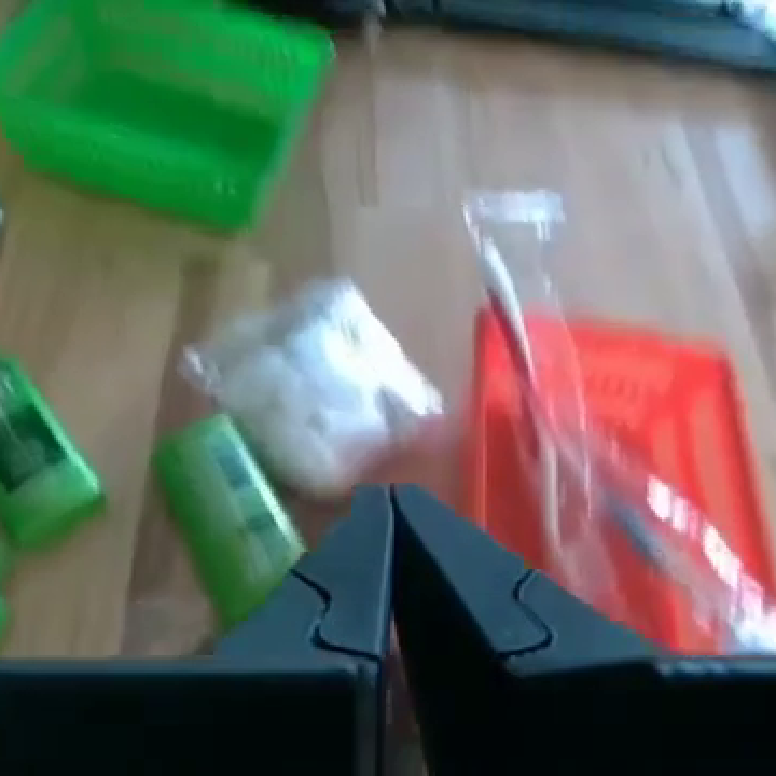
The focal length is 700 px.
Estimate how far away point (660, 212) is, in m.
0.419
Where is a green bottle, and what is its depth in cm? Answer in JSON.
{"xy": [227, 514], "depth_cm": 25.9}
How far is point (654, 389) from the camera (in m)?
0.309
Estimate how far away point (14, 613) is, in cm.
25.4
